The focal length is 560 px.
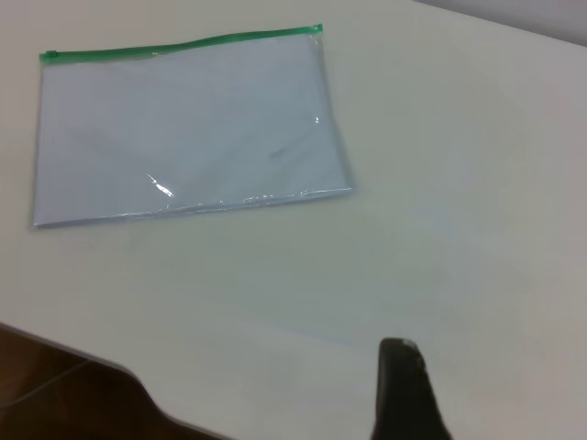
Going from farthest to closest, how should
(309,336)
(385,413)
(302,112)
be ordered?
(302,112)
(309,336)
(385,413)

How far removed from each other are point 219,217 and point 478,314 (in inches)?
9.14

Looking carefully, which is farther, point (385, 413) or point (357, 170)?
point (357, 170)

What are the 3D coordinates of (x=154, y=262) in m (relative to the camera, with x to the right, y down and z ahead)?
(-0.112, 0.032, 0.466)

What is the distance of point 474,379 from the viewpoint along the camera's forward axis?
430 mm

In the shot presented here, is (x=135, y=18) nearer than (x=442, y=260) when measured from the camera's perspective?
No

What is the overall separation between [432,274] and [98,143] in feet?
1.07

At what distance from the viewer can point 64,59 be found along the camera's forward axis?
0.58 meters

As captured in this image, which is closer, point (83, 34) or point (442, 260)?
point (442, 260)

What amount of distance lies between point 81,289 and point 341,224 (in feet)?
0.73

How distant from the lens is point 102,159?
0.52m

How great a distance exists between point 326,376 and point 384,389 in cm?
33.6

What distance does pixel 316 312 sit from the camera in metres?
0.45

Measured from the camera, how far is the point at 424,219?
19.72 inches

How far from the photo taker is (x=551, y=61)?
0.61m

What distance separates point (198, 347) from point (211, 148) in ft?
0.64

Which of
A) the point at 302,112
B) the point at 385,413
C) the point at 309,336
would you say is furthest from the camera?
the point at 302,112

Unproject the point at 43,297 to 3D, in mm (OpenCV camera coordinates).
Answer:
(-194, 58, 446)

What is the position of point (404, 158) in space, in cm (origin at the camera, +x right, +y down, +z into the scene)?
(11.0, -6.4, 53.5)

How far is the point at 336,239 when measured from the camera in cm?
48.6

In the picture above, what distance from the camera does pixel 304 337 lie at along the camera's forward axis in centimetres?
44.0

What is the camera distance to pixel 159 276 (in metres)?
0.46

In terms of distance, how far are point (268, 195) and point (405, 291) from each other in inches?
5.82
